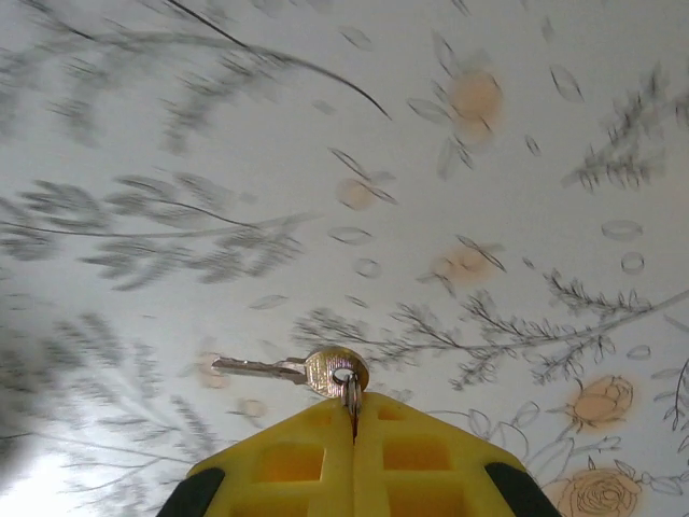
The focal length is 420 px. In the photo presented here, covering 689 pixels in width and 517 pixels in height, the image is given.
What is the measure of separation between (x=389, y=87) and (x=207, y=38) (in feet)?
0.169

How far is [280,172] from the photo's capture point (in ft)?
0.402

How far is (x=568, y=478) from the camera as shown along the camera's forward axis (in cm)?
14.6

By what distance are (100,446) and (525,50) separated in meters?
0.190

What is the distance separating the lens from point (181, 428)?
0.148 metres

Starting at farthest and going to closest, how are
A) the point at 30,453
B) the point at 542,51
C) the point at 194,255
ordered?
the point at 30,453 → the point at 194,255 → the point at 542,51

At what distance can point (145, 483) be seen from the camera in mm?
156

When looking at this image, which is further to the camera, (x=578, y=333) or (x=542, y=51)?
(x=578, y=333)

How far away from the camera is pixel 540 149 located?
11.7 cm

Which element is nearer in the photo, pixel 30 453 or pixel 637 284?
pixel 637 284

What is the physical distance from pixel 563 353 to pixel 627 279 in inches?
1.17

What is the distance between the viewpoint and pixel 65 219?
0.129 meters

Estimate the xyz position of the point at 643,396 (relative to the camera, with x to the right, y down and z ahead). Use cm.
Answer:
(9.7, 4.5, 13.6)

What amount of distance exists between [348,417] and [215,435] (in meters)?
0.090

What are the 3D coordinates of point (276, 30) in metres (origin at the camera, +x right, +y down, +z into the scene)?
(-0.019, -0.061, 0.112)

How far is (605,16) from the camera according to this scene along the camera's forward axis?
10.8 centimetres

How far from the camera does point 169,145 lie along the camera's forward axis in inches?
4.80
